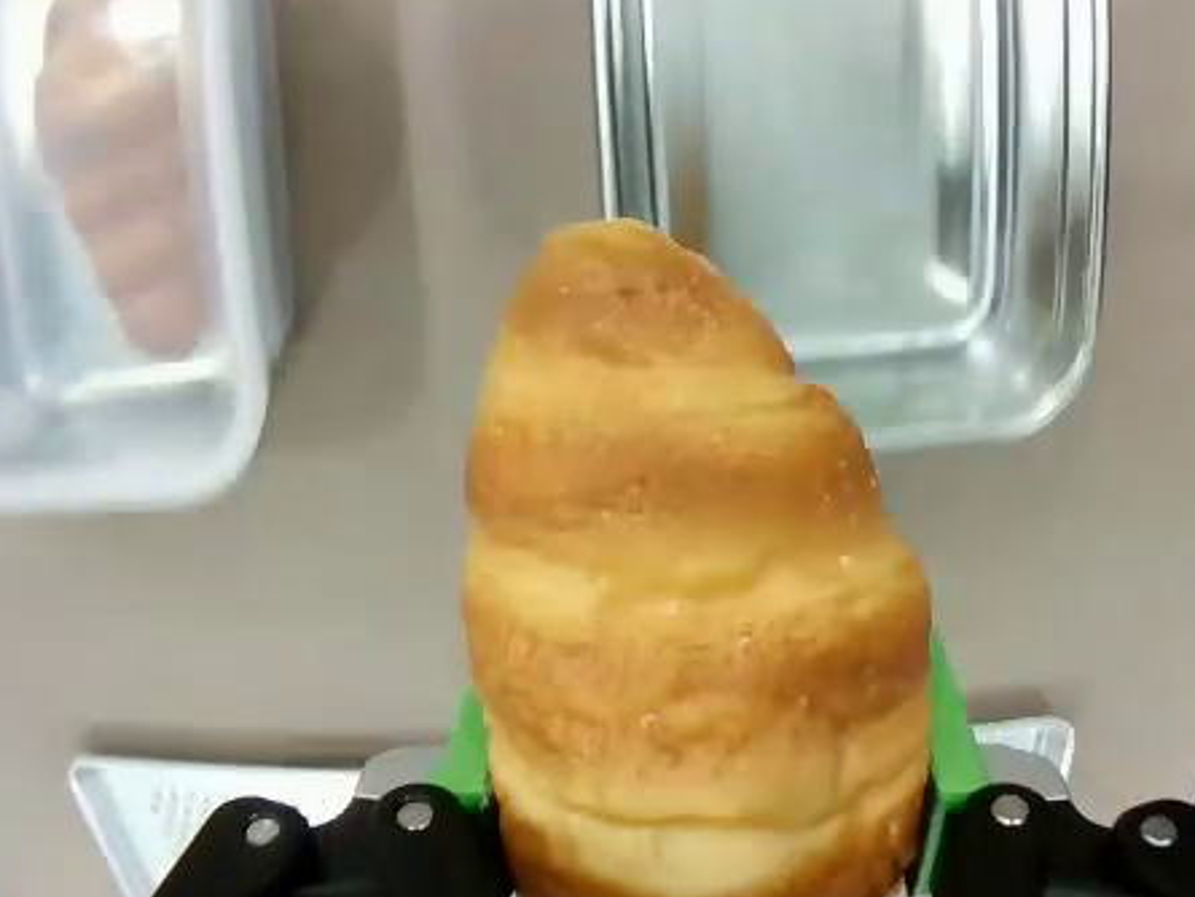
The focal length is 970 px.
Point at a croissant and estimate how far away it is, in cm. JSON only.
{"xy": [699, 597], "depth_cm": 9.5}
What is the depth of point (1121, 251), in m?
0.297
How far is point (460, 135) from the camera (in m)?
0.268
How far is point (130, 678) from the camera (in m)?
0.316
